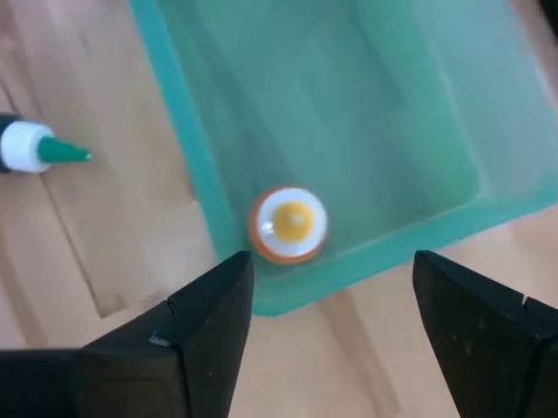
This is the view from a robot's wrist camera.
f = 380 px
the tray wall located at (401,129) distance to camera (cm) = 25
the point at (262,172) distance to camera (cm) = 24
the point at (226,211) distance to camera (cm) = 24
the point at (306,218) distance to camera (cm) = 14
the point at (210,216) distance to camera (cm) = 24
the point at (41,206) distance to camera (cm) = 24
